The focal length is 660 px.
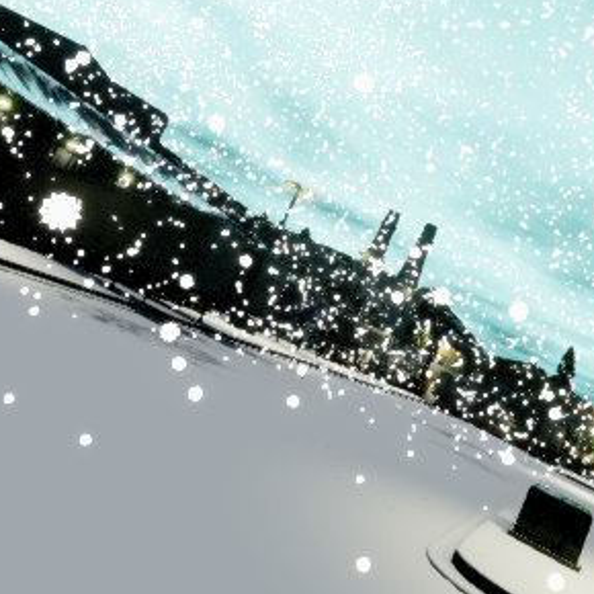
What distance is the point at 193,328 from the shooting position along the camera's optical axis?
98.2 feet

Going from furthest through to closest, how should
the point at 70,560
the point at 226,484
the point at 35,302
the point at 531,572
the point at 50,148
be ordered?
the point at 50,148
the point at 35,302
the point at 531,572
the point at 226,484
the point at 70,560

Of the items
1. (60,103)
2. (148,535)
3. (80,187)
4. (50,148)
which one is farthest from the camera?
(50,148)

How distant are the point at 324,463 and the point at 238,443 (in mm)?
2481

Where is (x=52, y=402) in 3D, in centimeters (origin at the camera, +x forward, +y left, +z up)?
(926, 317, -132)

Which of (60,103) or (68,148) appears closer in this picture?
(60,103)

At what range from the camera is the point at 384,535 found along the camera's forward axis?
33.8 feet

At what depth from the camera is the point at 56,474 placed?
22.7 ft

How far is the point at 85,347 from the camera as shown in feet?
46.7

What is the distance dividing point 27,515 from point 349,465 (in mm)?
9723

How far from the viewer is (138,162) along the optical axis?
36175mm

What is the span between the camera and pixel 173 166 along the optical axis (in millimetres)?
44756

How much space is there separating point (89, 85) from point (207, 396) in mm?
27912

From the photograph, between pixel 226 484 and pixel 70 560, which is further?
pixel 226 484

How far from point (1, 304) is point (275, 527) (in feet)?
29.7

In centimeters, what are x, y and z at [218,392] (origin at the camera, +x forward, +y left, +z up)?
(1641, 180, -218)

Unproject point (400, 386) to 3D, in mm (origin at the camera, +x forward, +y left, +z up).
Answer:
(76683, -12299, -9896)

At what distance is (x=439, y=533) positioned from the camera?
12227mm

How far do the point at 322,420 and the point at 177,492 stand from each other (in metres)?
12.4

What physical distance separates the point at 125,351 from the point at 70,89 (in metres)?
25.3

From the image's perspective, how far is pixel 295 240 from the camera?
69.7m

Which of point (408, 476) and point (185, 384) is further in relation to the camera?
point (408, 476)

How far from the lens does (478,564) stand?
985cm
